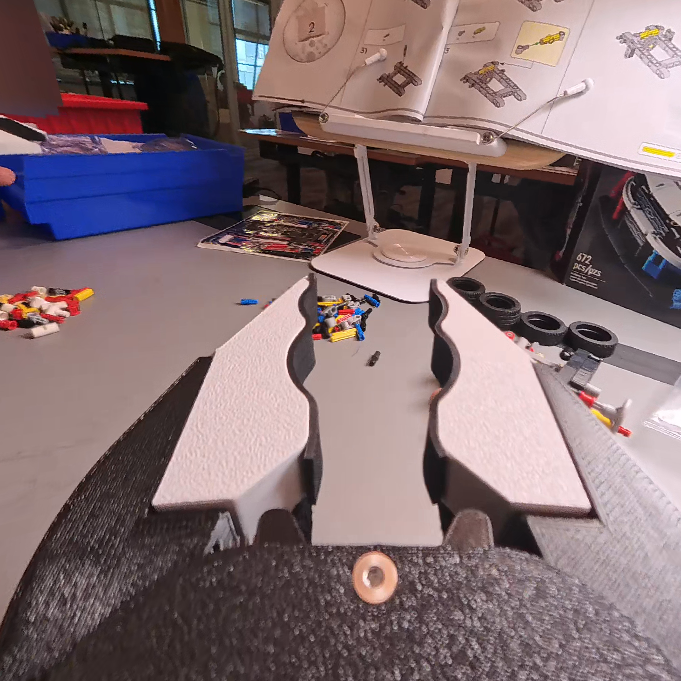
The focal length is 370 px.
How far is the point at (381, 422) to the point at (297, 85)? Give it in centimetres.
Roughly 41.2 cm.
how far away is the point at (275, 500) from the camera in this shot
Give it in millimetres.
Depth: 71 mm.
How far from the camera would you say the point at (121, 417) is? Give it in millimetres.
The depth is 257 mm.
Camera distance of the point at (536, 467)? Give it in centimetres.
About 6.6 cm from the camera.
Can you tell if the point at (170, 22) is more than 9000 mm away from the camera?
no
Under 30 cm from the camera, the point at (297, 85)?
no
